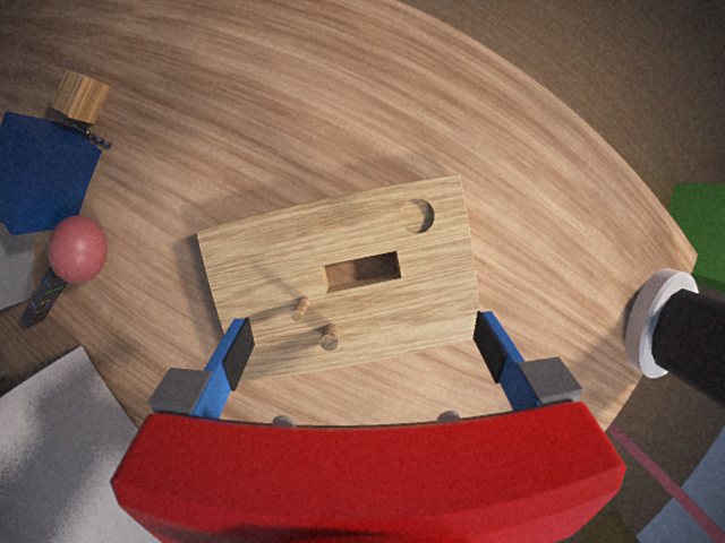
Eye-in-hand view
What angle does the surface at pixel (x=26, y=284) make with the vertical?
0°.

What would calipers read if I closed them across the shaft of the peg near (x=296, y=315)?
5 millimeters.

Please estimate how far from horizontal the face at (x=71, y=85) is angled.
0°.

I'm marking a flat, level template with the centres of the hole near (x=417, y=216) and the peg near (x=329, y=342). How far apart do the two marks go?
73 millimeters.

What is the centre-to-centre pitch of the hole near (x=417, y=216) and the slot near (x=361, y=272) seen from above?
39 millimeters.

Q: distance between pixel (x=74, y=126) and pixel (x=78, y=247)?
100 millimeters.

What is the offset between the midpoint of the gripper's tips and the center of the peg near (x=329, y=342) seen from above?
25 millimeters.

